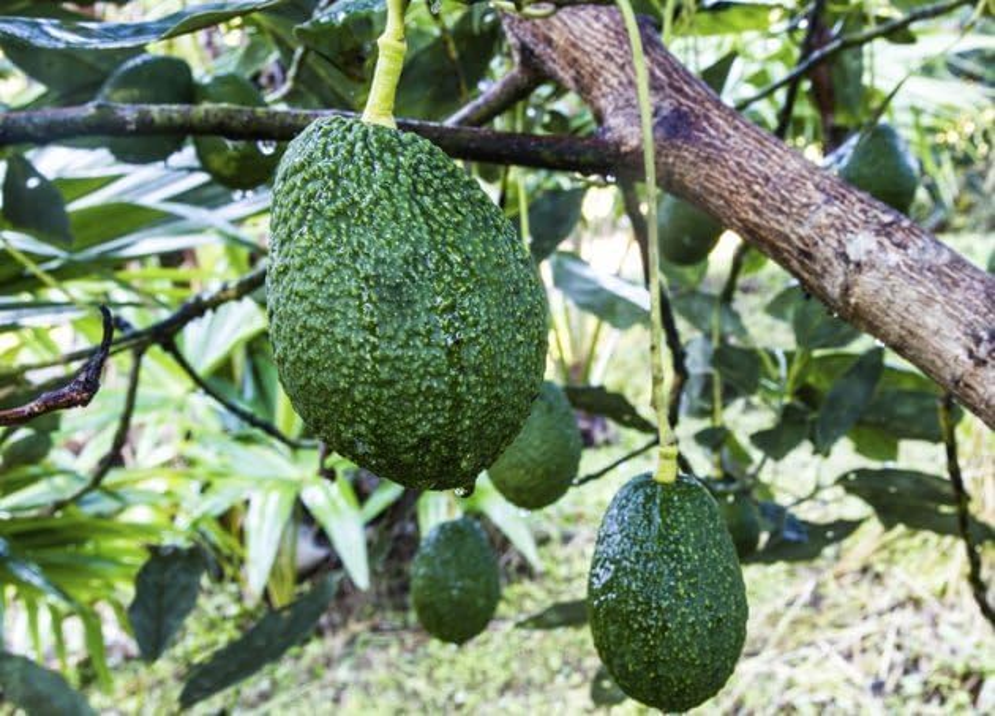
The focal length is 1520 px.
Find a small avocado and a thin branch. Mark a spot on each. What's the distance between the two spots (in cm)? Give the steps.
Small avocado: at (400, 304), depth ≈ 44.2 cm
Thin branch: at (114, 443), depth ≈ 74.6 cm
Difference in the image plane ≈ 17.0 cm
Depth difference = 74.6 - 44.2 = 30.4 cm
Straight-line distance = √(difference in the image plane² + depth difference²) = √(17.0² + 30.4²) = 34.8 cm
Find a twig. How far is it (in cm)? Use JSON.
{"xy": [665, 302], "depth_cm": 67.6}
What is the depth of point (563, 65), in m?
0.60
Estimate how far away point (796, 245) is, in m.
0.52
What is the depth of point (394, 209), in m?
0.45
